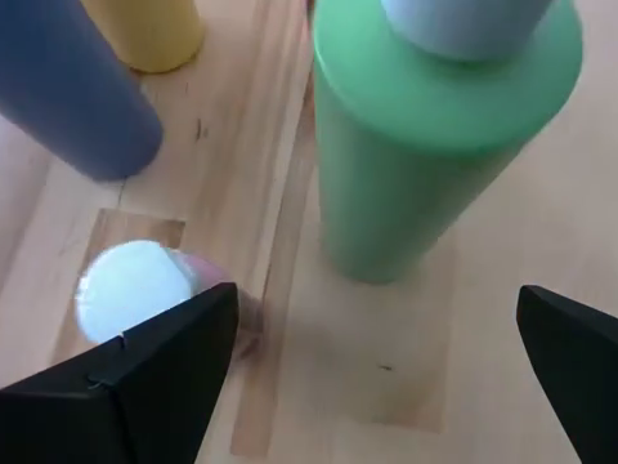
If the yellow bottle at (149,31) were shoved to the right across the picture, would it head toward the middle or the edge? the middle
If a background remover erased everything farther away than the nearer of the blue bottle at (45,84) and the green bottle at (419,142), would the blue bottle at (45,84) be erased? yes
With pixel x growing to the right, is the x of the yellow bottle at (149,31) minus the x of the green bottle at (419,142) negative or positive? negative
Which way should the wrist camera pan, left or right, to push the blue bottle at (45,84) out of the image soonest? right
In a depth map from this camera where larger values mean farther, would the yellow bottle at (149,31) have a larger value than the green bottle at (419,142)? yes
